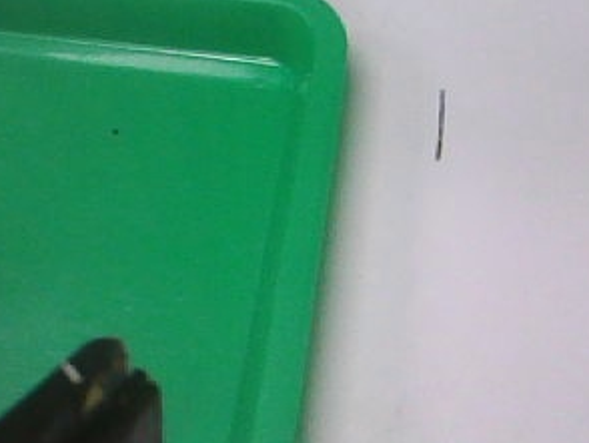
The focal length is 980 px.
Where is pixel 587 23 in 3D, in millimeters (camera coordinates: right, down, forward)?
(141, -95, 458)

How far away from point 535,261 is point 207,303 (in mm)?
131

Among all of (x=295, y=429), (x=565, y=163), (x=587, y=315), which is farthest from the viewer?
(x=565, y=163)

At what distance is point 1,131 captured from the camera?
42.5 cm

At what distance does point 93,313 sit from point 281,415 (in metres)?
0.092

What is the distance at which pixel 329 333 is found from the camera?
37.9 cm

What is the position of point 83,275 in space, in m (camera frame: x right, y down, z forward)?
(-0.080, 0.020, 0.391)

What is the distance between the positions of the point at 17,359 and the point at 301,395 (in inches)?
4.29

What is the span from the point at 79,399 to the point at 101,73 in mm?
358

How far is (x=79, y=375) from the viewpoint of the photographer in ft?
0.340

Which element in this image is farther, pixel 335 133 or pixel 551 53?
pixel 551 53

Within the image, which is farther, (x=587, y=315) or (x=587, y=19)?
(x=587, y=19)

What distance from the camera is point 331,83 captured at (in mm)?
407

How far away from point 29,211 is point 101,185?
2.9 cm

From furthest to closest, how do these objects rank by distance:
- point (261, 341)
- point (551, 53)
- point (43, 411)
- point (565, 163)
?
point (551, 53) > point (565, 163) > point (261, 341) > point (43, 411)

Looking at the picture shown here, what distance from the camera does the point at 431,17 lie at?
460 millimetres

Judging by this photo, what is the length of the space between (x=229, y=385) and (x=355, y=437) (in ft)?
0.162

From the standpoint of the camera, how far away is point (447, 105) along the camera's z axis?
0.433m

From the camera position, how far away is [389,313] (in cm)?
38.3

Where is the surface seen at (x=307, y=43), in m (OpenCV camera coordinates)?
(0.005, -0.077, 0.422)

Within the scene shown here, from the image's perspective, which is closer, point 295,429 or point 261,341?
point 295,429

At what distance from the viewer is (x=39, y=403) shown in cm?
9.9

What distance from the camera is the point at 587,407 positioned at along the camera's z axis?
364 mm
